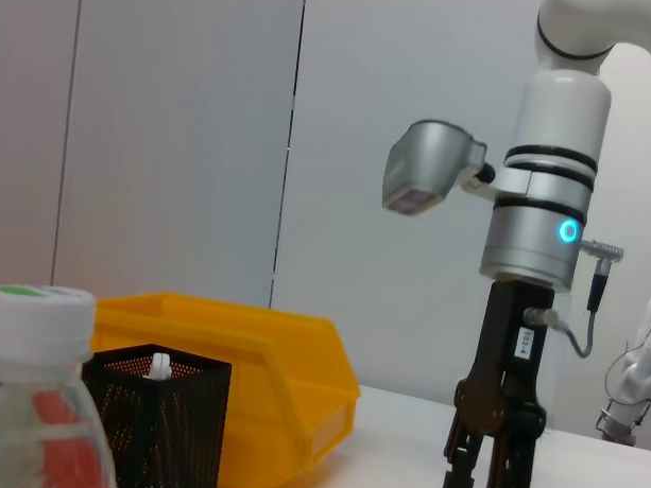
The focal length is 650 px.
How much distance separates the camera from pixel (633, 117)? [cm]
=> ~241.8 centimeters
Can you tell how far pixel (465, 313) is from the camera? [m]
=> ~0.847 meters
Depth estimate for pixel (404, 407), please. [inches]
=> ~31.0 inches
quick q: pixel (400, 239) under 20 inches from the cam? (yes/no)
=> no
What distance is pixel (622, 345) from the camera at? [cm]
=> ~240.6 centimeters
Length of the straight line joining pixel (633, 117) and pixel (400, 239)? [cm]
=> ~191.0 centimeters
